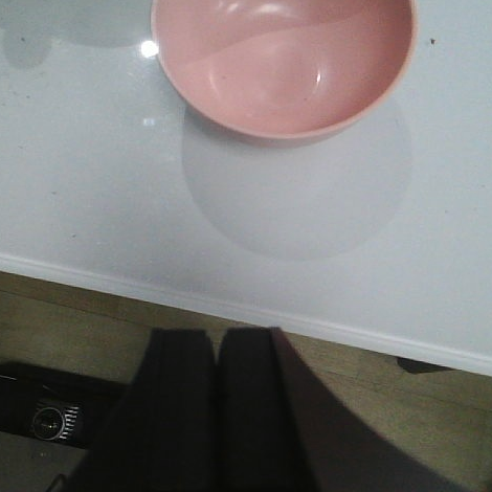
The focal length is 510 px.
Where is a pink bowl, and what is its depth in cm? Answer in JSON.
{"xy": [274, 63], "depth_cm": 31.2}
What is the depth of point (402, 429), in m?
0.972
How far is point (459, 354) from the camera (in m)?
0.275
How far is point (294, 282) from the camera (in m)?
0.290
